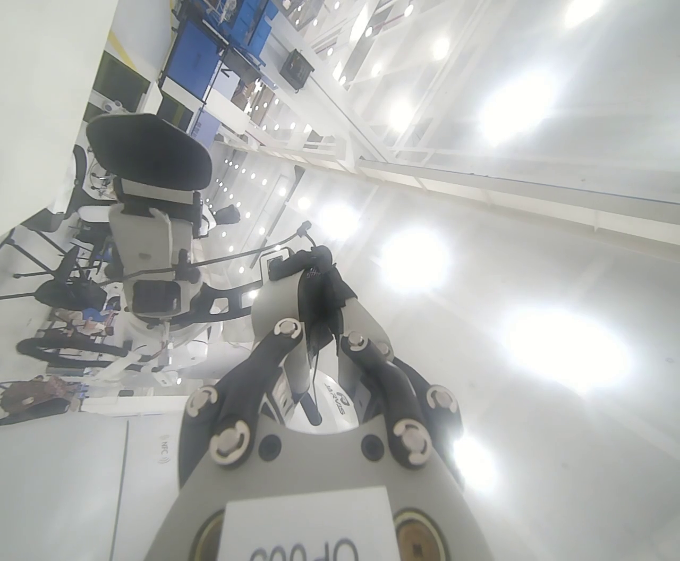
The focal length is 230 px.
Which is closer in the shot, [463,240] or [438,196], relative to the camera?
[463,240]

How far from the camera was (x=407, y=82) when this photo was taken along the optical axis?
16.853 feet

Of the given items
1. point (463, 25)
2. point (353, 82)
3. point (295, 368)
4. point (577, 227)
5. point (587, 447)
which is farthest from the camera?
point (353, 82)

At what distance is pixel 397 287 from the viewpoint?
4748 millimetres

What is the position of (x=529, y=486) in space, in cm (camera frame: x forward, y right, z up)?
(297.3, 254.6, -260.7)

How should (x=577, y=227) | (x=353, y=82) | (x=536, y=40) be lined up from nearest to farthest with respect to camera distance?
(x=577, y=227) < (x=536, y=40) < (x=353, y=82)

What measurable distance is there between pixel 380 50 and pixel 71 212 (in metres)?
7.026

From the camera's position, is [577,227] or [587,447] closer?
[587,447]

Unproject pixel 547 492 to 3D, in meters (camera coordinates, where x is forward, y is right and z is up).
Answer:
(2.866, 2.667, -2.591)

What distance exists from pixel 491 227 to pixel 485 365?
219.8 centimetres

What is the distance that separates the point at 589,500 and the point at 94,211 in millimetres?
5883

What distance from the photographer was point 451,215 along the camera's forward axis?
4.339m

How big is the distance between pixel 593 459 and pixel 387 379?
4.449 m

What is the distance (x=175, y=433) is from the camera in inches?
13.16

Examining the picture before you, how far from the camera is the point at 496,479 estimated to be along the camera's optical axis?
10.488 feet

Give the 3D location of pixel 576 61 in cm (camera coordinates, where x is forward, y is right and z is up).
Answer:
(334.6, 352.8, 305.9)

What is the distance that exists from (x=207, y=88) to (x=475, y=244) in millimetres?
5721

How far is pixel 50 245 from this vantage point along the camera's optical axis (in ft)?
8.676

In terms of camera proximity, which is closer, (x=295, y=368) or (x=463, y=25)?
(x=295, y=368)

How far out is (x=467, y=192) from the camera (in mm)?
4045

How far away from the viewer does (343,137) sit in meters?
5.327

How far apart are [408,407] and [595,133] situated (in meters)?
5.074

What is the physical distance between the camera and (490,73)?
409.0 cm
